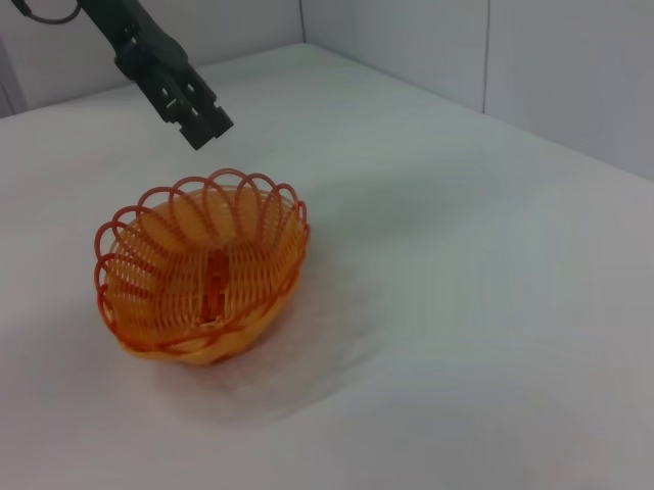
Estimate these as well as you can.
distance from camera to pixel x=75, y=54 ... 76.4 cm.
more distant of pixel x=471, y=70 / pixel x=508, y=360 ... Pixel x=471, y=70.
deeper of pixel x=370, y=464 and pixel x=383, y=264 ... Pixel x=383, y=264.
depth order pixel x=78, y=95 vs pixel x=233, y=309 - farther ... Pixel x=78, y=95.
d(pixel x=233, y=309, pixel x=508, y=360) ... 16.4 cm.
pixel x=78, y=95 → pixel x=370, y=464 length ... 67.0 cm.
